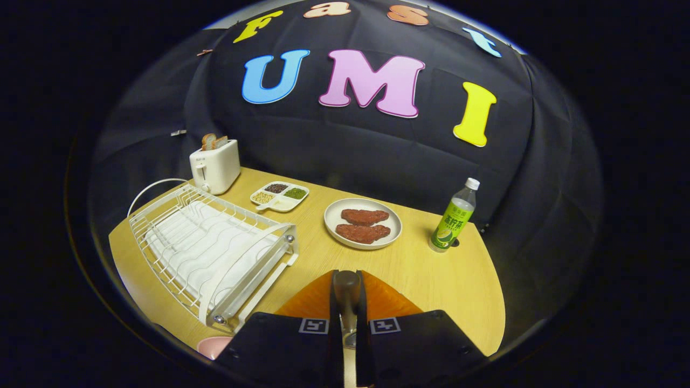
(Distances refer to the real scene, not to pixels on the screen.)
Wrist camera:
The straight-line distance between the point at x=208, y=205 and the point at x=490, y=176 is 1.039 m.
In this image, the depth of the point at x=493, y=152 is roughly 0.508 m.
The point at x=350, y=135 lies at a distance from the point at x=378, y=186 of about 0.240 m.
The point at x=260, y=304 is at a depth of 0.209 m.
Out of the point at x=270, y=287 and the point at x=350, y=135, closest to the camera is the point at x=270, y=287.
